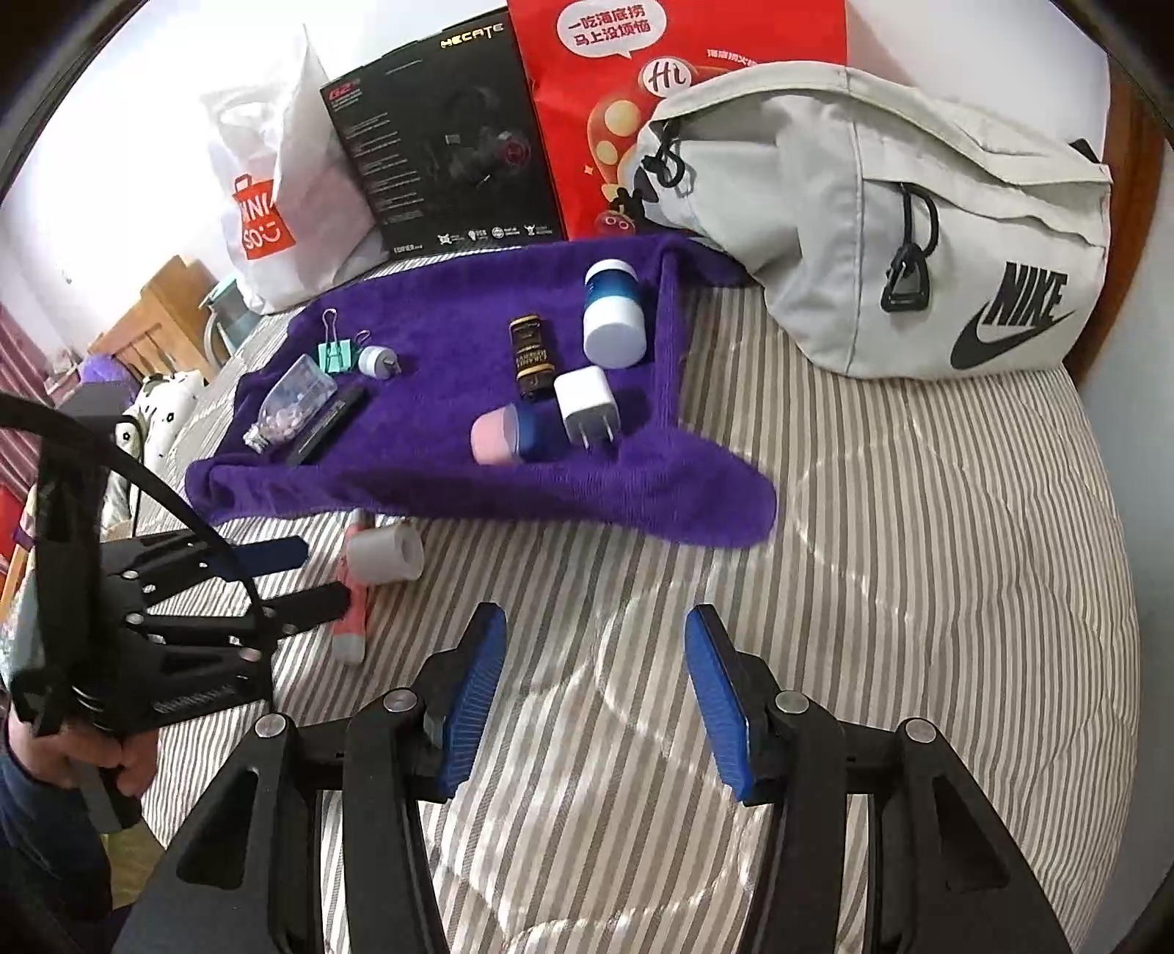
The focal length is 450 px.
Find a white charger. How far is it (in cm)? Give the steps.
Location: (585, 395)
Edges: (577, 371), (598, 442)
Apparent size = sqrt((598 - 577)^2 + (442 - 371)^2) = 74 px
Physical size ≈ 3.8 cm
Depth = focal length * physical size / apparent size = 450 * 3.8 / 74 = 23.1 cm
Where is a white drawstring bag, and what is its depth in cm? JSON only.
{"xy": [915, 233], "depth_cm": 14.4}
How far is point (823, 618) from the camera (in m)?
0.171
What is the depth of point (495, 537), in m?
0.218
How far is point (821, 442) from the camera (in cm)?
21.6
